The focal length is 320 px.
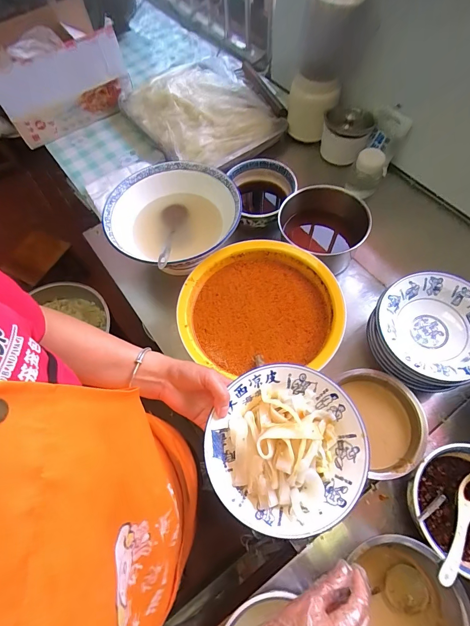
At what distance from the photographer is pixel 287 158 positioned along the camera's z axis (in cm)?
98.7

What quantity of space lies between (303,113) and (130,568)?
1076 millimetres

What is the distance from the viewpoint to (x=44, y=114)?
1013 millimetres

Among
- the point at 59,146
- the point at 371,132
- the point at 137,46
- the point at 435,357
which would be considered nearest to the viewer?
the point at 435,357

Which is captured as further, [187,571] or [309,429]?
[187,571]

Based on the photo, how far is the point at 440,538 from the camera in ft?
1.66

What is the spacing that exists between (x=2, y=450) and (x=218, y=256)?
558mm

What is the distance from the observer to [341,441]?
1.373ft

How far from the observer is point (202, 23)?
1.45 m

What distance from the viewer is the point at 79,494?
0.21 meters

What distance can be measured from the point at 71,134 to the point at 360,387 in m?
1.15

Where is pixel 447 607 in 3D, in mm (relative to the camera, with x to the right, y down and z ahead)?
(312, 434, 470)

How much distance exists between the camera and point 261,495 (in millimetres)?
383

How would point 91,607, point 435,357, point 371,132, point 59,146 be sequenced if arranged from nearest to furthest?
point 91,607
point 435,357
point 371,132
point 59,146

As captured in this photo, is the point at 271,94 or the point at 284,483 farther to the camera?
the point at 271,94

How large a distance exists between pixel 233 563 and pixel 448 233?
4.026ft

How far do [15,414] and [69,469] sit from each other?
5.0cm

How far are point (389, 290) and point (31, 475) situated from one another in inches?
23.57

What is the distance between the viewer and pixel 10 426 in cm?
18.6

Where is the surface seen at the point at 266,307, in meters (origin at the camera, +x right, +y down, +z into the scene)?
(0.063, -0.009, 0.654)

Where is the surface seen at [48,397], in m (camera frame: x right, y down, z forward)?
(-0.123, 0.056, 0.211)

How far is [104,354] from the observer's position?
0.43 metres

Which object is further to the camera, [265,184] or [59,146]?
[59,146]
